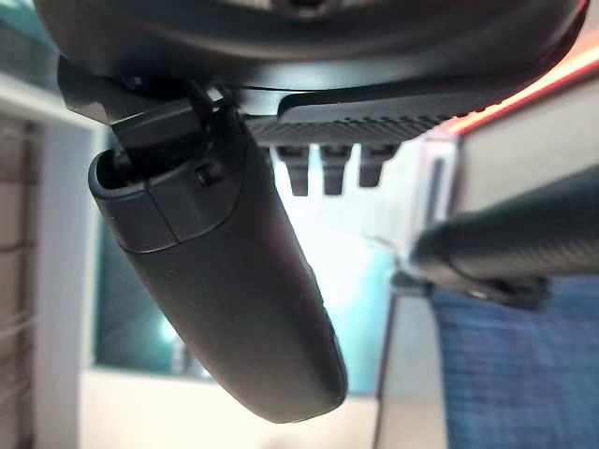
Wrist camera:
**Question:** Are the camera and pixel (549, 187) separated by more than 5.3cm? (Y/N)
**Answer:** Y.

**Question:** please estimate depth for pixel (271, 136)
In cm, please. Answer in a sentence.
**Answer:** Pixel (271, 136) lies at roughly 7.8cm from the camera.

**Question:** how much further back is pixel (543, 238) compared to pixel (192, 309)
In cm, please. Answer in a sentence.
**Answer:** The difference in camera distance, pixel (543, 238) minus pixel (192, 309), is 4.8cm.

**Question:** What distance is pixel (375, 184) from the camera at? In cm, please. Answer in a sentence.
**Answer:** Pixel (375, 184) appears at a camera distance of 13.8cm.

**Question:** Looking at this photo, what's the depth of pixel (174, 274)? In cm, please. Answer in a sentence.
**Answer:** Seen from the camera, pixel (174, 274) lies at a depth of 5.7cm.

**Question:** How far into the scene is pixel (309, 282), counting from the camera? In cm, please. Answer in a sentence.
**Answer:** Along the camera's viewing axis, pixel (309, 282) is 7.1cm out.

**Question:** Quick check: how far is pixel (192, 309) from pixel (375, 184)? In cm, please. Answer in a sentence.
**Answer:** The distance of pixel (192, 309) from pixel (375, 184) is about 10.6cm.

